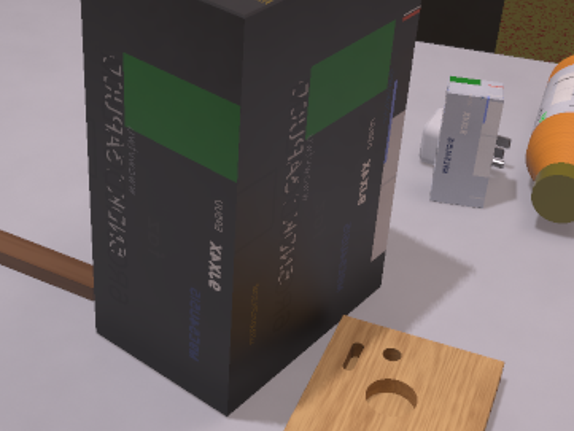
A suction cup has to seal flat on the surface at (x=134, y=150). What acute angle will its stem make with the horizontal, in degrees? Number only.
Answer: 0
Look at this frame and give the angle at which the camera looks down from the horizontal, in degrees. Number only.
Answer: 36
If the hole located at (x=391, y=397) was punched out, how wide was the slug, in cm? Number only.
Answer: 2
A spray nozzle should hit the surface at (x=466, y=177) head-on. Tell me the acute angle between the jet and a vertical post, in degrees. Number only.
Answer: 90
